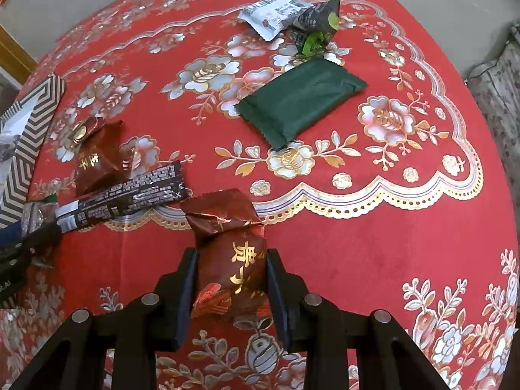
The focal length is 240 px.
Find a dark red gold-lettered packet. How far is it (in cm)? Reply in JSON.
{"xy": [225, 223], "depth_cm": 11.6}
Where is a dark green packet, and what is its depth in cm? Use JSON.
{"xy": [297, 98], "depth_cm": 15.1}
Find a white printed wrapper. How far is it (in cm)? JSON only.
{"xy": [270, 15], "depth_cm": 17.9}
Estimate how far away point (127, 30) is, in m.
0.28
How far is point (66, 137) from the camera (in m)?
0.22
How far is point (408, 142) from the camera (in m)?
0.13
